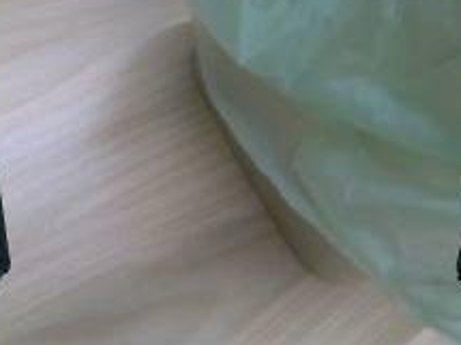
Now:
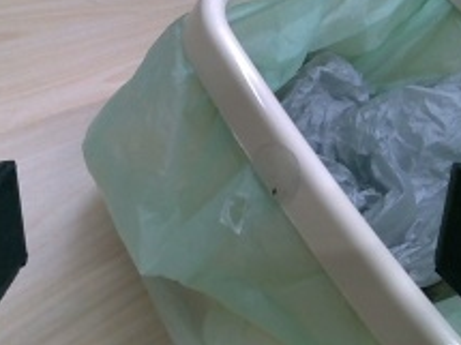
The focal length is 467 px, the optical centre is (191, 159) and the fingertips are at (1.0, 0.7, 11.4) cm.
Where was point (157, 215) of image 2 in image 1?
out of view
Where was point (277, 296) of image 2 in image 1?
[416, 88]
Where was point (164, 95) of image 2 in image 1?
out of view
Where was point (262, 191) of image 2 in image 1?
out of view
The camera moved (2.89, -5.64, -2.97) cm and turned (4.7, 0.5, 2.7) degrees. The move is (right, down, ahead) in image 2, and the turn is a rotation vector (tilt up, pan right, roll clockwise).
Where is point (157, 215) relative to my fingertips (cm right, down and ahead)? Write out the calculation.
In image 1: out of view, so can't triangulate
Depth by eye ≈ 16.4 cm
Right of the camera = (x − centre x) × depth ÷ focal length = (157 − 191) × 16.4 ÷ 467 = -1.2 cm
Down from the camera = (y − centre y) × depth ÷ focal length = (215 − 159) × 16.4 ÷ 467 = 2.0 cm
From the fingertips = (right, down, depth) − fingertips = (-1.2, 2.0, 16.4) − (1.0, 0.7, 11.4) = (-2.2, 1.3, 5.0) cm
Between the fingers? no
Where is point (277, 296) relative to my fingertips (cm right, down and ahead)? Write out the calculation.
In image 1: (416, 88)
Lens distortion: small
Corrected for the turn = (416, 88) rotated by (-4.7, -0.5, -2.7) degrees = (406, 117)
Shift in y = 117 − 296 = -179 px
Pixels from centre = 117 − 159 = -42 px
Depth = (focal length × move down − pixels from centre × move ahead) ÷ shift = (467 × (-5.64) − (-42) × (-2.97)) ÷ (-179) = (-2633.88 − 124.74) ÷ (-179) = -2758.62 ÷ (-179) = 15.4 cm
Right of the camera = (x − centre x) × depth ÷ focal length = (277 − 191) × 15.4 ÷ 467 = 2.8 cm
Down from the camera = (y − centre y) × depth ÷ focal length = (296 − 159) × 15.4 ÷ 467 = 4.5 cm
From the fingertips = (right, down, depth) − fingertips = (2.8, 4.5, 15.4) − (1.0, 0.7, 11.4) = (1.8, 3.8, 4.0) cm
Between the fingers? no
